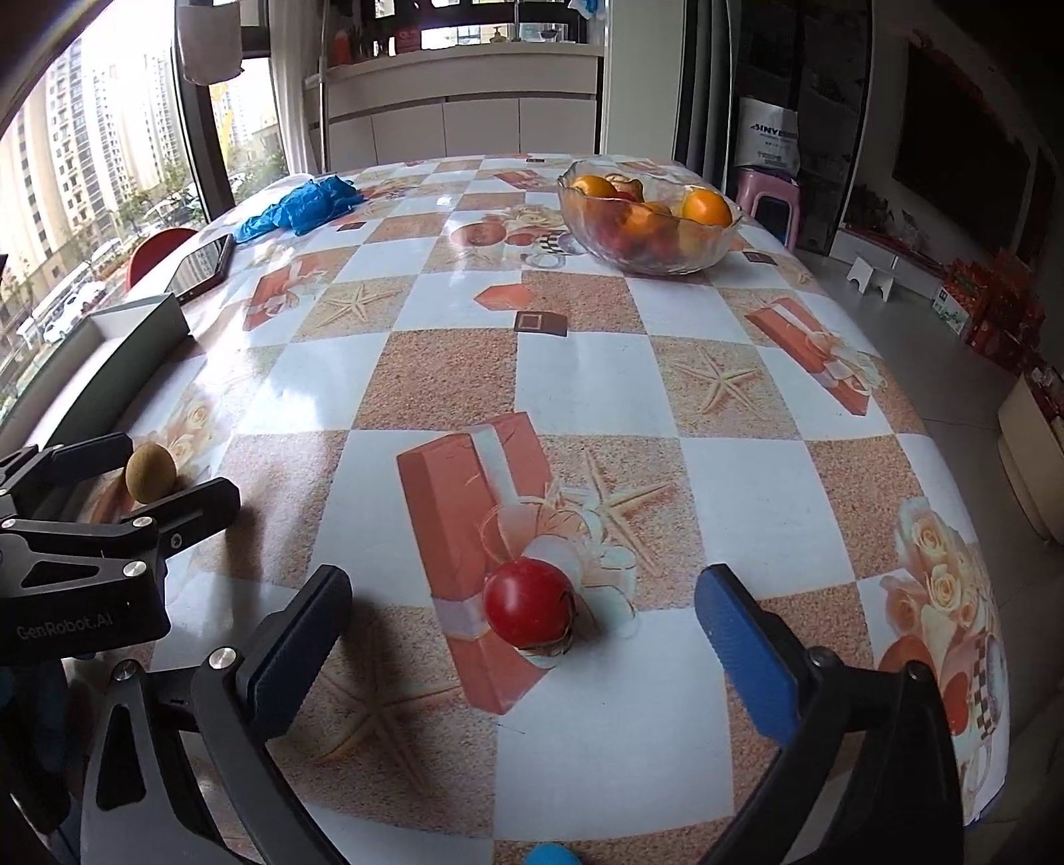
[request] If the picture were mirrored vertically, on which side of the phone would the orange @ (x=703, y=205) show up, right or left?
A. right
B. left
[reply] A.
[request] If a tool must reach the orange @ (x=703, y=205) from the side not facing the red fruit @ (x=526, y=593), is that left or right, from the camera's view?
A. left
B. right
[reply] B.
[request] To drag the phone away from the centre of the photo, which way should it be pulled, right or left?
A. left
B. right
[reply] A.
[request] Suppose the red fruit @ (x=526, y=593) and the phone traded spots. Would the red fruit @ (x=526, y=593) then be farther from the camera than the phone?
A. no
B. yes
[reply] B.
